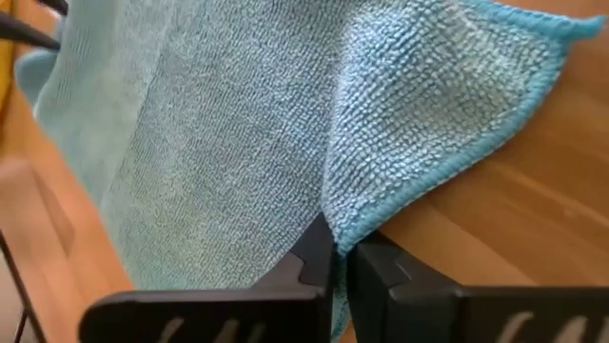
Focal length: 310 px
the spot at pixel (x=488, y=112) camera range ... 82 millimeters
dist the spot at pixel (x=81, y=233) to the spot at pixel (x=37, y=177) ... 98 millimeters
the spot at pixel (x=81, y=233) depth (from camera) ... 233 millimeters
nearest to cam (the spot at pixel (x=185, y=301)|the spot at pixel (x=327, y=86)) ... The spot at pixel (x=185, y=301)
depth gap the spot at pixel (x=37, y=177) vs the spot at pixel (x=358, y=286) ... 200 millimeters
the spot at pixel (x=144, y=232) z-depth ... 175 millimeters
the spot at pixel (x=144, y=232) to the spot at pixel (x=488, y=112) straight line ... 177 millimeters
